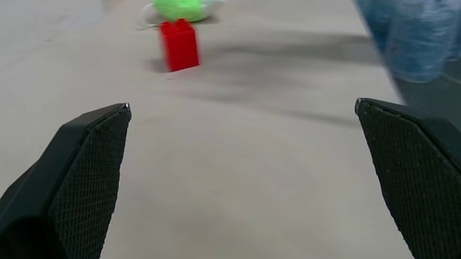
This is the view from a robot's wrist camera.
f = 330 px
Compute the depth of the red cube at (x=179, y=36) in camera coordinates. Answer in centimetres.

29.8 cm

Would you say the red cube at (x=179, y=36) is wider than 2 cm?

yes

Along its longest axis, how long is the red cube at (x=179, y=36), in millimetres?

44 mm

